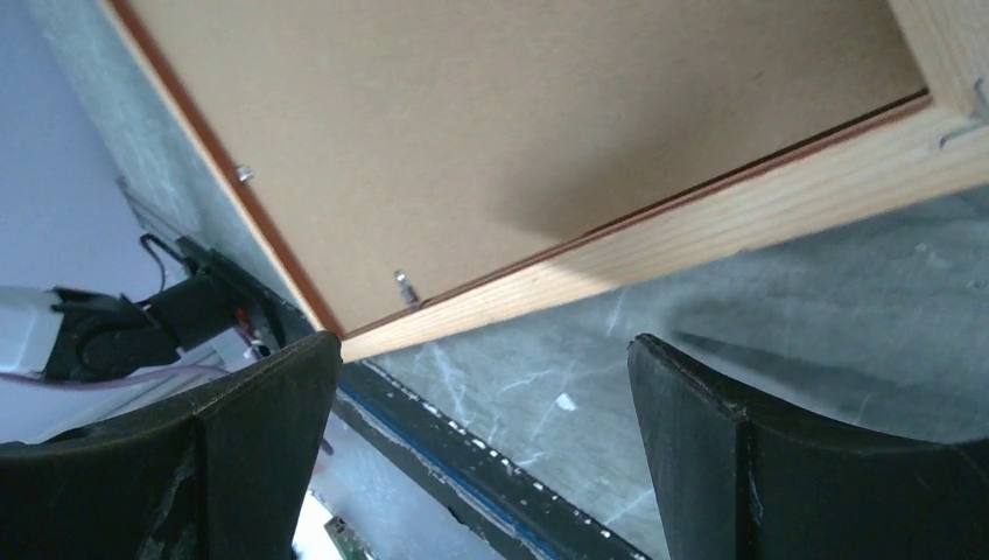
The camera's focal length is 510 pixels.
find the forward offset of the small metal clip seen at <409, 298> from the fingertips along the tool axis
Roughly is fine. 0.07 metres
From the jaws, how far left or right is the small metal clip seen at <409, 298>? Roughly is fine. left by 0.04 metres
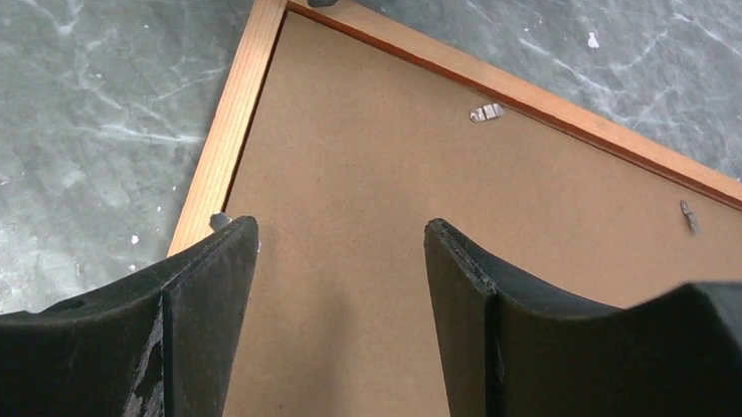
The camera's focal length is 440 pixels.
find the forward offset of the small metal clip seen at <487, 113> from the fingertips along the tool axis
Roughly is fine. 0.10 metres
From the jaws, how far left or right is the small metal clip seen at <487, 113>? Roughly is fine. right by 0.08 metres
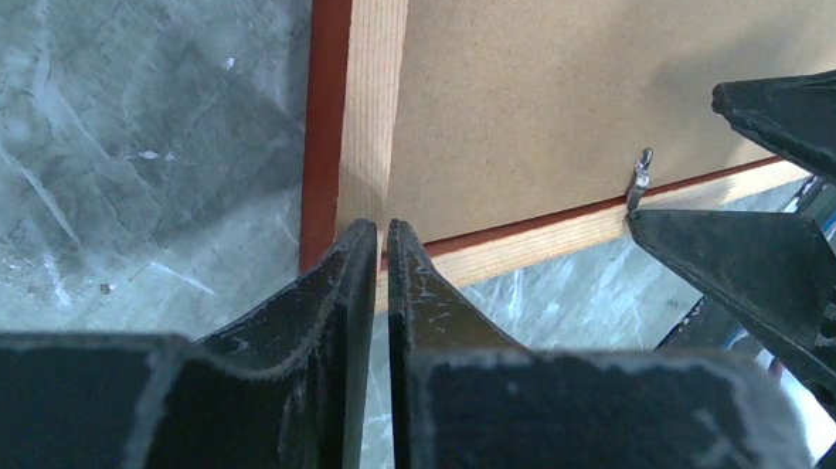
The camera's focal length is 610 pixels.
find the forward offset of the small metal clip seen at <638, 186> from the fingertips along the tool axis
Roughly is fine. 0.05 metres
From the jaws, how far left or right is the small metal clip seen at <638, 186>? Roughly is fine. right by 0.09 metres
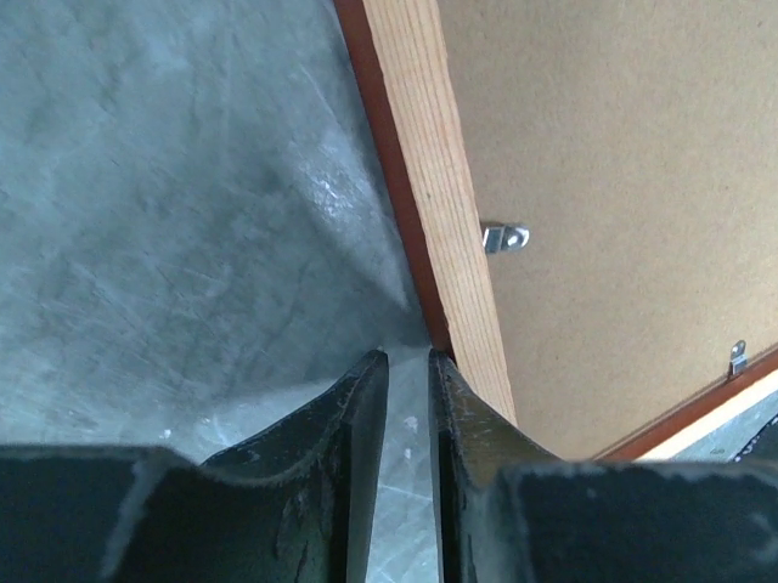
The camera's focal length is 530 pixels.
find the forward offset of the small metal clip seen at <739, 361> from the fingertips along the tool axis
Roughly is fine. 0.05 metres
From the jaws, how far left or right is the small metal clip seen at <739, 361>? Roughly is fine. right by 0.15 metres
